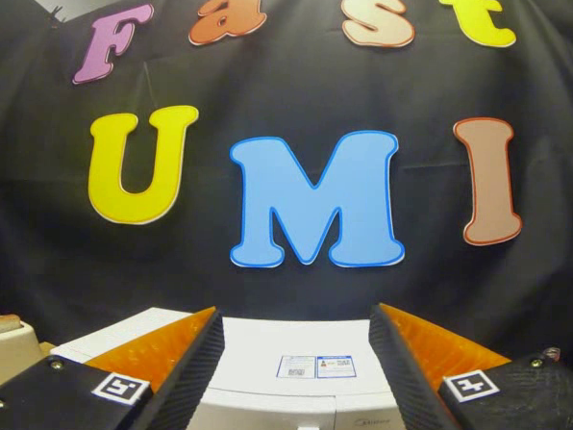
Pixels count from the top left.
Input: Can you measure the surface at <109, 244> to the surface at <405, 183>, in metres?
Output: around 0.636m
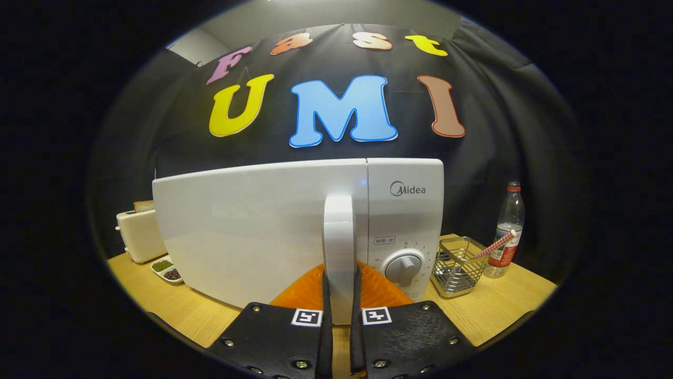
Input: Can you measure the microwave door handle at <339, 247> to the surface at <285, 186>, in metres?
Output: around 0.070m
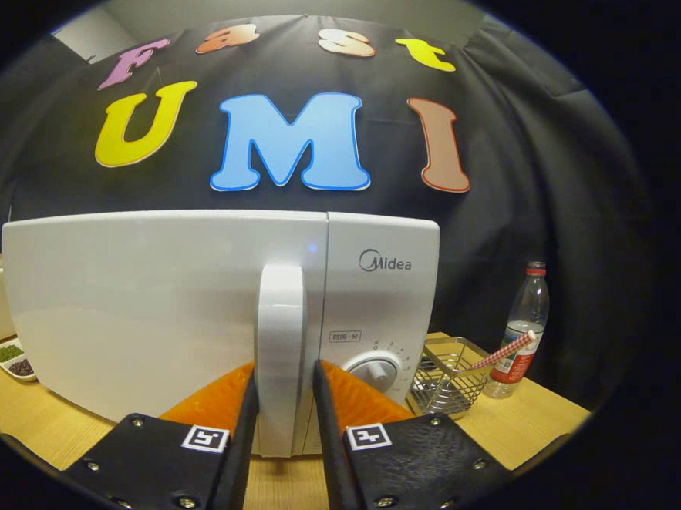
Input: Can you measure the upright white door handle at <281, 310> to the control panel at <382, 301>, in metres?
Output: around 0.061m
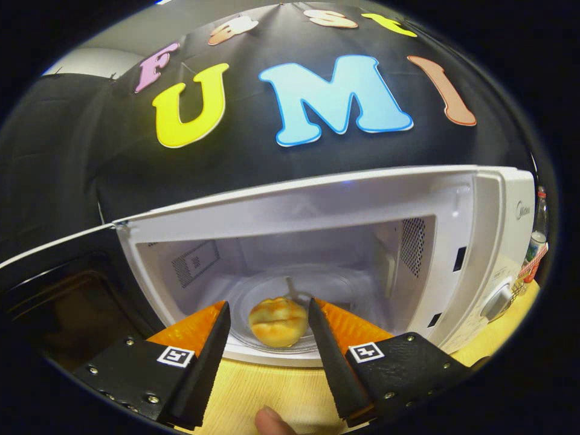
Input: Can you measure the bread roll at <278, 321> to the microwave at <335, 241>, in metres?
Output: around 0.223m
